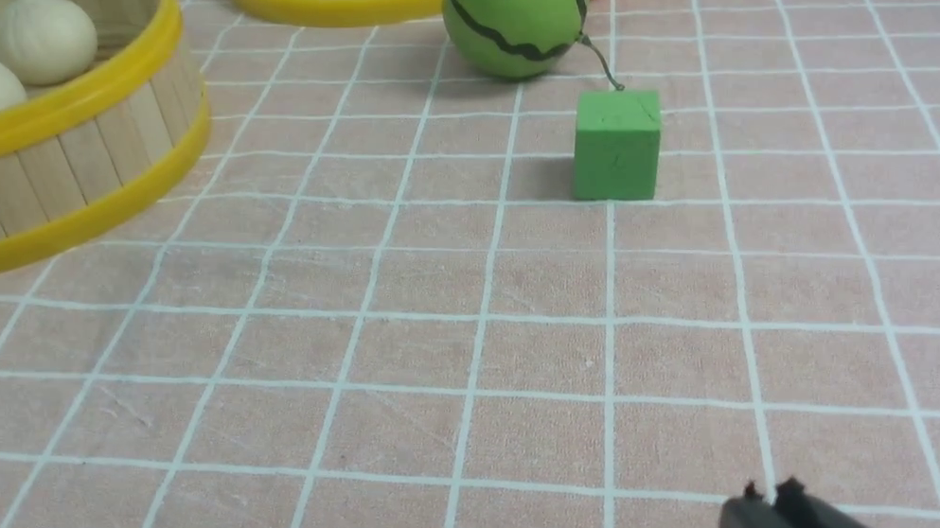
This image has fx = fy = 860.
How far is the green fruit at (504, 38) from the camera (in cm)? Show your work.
Physical size ≈ 6.7 cm
Opposite edges: (450, 38), (578, 38)
Apparent size = 578 − 450 = 128 px
Depth = focal length × physical size / apparent size = 860 × 6.7 / 128 = 45.0 cm
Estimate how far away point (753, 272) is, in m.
0.340
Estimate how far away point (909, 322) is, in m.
0.312
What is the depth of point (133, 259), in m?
0.388
